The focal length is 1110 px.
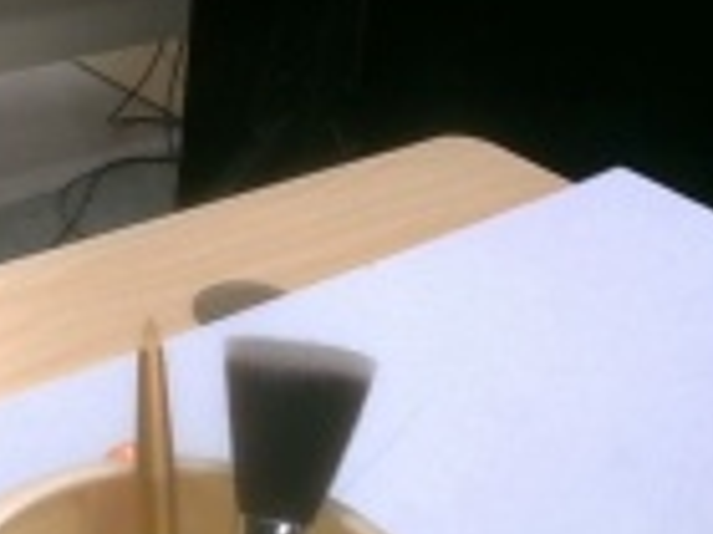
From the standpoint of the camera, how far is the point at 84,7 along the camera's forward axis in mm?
1687

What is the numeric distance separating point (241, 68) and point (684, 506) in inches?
45.22

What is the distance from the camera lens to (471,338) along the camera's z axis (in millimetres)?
441

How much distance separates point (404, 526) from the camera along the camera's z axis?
34.1 cm

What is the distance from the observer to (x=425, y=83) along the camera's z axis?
144.5 centimetres

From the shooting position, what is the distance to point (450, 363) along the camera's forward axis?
424 mm

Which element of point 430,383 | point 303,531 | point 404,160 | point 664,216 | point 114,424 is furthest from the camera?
point 404,160

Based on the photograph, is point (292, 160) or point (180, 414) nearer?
point (180, 414)

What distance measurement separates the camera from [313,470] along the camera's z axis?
187mm

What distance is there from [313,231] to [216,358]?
0.15m

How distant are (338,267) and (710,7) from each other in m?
0.75

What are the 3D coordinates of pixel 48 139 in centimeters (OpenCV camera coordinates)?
(-56.3, -23.2, 196.4)

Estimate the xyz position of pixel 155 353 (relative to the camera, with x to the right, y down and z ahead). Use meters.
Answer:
(-0.038, 0.016, 0.203)

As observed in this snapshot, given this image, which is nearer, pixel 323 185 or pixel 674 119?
pixel 323 185

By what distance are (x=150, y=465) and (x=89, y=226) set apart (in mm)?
1694

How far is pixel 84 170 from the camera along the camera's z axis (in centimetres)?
198.4

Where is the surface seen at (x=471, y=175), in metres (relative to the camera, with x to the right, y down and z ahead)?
(0.060, -0.050, 0.618)

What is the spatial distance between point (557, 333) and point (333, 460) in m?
0.28

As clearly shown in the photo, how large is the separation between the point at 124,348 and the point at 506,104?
98.8 centimetres

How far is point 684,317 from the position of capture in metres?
0.48

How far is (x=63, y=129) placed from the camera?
1997mm

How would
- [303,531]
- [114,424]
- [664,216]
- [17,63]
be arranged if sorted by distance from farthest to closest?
[17,63] → [664,216] → [114,424] → [303,531]

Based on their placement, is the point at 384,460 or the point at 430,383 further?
the point at 430,383
